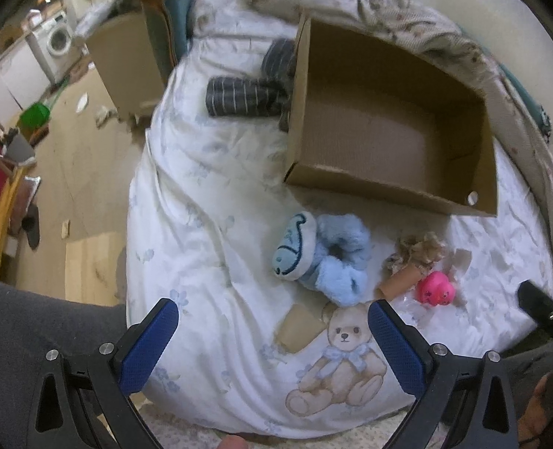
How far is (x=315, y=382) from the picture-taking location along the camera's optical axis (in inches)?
7.36

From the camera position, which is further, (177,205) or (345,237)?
(177,205)

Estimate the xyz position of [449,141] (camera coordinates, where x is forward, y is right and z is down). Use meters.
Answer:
(0.286, 0.296, -0.146)

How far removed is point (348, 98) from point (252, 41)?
0.354 meters

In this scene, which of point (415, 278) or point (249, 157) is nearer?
point (415, 278)

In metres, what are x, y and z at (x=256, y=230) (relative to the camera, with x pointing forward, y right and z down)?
(0.242, -0.022, 0.006)

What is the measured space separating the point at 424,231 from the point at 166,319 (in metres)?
0.319

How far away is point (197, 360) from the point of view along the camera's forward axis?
184 mm

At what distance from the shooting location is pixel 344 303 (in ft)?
0.634

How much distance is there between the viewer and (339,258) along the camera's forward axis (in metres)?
0.216

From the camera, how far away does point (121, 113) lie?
769 millimetres

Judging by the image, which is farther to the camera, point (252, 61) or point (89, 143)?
point (89, 143)

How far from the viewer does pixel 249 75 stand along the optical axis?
346 millimetres

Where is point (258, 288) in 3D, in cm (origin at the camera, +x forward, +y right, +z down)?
(21.9, -1.8, 6.3)

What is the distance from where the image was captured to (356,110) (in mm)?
278

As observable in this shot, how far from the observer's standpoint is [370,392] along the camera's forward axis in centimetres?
18.7

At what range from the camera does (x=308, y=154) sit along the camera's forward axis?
0.273 meters

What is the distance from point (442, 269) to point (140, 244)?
0.390m

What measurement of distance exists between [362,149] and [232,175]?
173 mm

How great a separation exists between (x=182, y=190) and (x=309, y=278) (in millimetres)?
172

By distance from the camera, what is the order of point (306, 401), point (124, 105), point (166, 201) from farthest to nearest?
point (124, 105) → point (166, 201) → point (306, 401)

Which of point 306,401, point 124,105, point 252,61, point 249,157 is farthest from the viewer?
point 124,105

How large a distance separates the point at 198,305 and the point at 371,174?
26.0 centimetres
